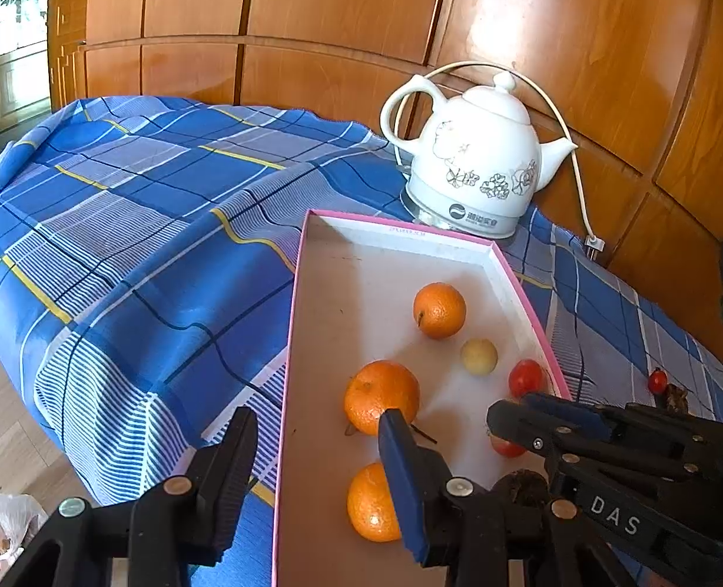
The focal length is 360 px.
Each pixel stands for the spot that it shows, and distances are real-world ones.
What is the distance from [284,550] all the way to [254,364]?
0.377 ft

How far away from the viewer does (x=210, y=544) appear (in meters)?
0.058

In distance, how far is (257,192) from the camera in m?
0.342

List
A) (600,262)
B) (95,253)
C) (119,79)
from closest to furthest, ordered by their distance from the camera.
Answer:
(95,253) < (600,262) < (119,79)

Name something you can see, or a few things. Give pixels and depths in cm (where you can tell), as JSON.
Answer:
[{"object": "small yellowish fruit", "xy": [478, 355], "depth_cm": 23.7}, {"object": "red tomato", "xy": [526, 377], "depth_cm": 23.0}, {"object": "white ceramic kettle", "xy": [476, 159], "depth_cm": 34.6}, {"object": "small tomato", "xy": [658, 380]}, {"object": "plastic bag", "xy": [2, 542]}, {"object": "pink-rimmed shallow box", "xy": [299, 289]}]

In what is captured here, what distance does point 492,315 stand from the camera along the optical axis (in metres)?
0.303

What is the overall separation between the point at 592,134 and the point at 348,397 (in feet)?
1.726

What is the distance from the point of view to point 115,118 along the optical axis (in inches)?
19.86

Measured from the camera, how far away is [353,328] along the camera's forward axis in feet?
0.839

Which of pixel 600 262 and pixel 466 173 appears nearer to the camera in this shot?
pixel 466 173

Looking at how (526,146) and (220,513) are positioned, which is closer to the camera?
(220,513)

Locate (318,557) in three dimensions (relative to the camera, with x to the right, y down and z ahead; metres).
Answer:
(-0.017, 0.123, 0.136)

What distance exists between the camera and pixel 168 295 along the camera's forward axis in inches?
9.23

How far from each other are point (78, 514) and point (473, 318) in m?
0.291

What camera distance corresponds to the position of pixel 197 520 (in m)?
0.064

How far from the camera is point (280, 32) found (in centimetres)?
54.5

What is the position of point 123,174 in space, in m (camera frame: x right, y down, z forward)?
(-0.300, -0.162, 0.376)

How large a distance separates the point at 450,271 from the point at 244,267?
0.189 m
